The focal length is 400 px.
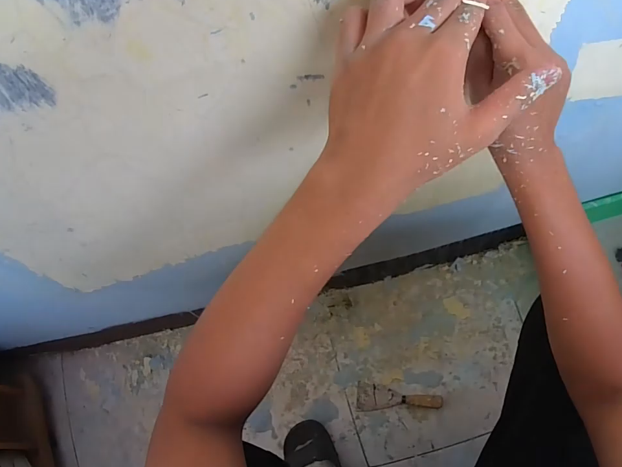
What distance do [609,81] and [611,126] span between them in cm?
12.2

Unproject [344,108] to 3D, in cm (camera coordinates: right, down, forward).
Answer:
(1.8, -7.6, 23.7)

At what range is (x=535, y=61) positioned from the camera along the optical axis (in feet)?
0.73

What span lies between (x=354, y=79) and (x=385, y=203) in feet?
0.26

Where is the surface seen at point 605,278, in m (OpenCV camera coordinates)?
(0.239, 0.041, 0.262)

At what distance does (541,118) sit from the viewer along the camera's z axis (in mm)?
257

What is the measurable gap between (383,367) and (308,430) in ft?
0.69

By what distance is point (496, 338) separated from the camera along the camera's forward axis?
757 mm

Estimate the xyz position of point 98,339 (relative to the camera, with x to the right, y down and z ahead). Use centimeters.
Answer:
(-58.8, 27.3, 92.8)

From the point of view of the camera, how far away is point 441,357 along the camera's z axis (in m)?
0.77

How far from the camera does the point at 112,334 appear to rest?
912mm

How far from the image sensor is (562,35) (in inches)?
11.56

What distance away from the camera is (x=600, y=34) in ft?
0.96

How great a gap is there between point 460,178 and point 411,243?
0.21 metres

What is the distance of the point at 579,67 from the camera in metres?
0.34

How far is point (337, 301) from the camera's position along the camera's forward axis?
0.85 meters
